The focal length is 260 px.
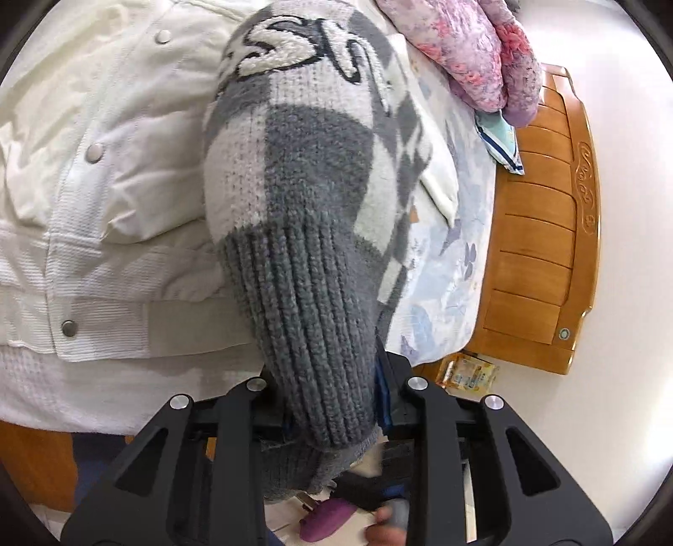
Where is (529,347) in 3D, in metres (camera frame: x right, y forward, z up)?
(0.800, 0.810, -0.322)

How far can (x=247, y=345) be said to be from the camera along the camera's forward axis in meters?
0.233

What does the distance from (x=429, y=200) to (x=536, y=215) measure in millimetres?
785

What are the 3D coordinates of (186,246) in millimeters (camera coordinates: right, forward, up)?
(-114, 170, 18)

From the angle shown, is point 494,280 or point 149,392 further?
point 494,280

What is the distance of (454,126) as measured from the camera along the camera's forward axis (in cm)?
56.6

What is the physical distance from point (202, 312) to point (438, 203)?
1.545 ft

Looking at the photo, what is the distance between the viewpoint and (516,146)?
33.59 inches

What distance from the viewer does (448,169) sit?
0.511 m

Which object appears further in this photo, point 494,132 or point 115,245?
point 494,132

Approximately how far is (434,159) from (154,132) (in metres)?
0.474

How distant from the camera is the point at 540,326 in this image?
2.613 feet

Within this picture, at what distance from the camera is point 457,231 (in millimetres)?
657

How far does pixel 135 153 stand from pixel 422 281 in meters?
0.524

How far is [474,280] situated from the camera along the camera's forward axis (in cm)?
88.0

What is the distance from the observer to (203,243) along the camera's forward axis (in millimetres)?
181

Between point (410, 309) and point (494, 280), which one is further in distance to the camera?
point (494, 280)

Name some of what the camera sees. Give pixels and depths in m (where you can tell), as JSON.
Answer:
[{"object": "floral bedsheet", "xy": [446, 269], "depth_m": 0.634}, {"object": "wooden headboard", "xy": [543, 235], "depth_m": 0.827}, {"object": "white snap-button jacket", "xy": [97, 160]}, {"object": "checked sweater", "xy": [311, 177]}]
